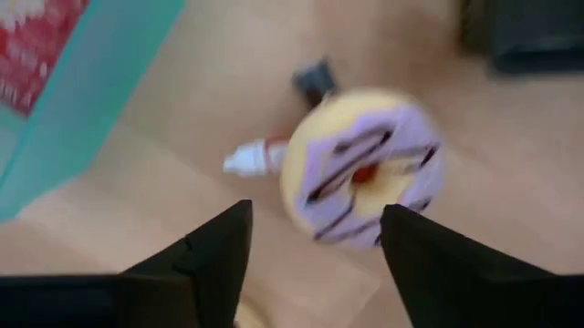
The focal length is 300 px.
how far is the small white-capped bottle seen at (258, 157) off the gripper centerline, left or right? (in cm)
left by 2.8

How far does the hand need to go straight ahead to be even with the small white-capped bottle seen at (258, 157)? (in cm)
6.0

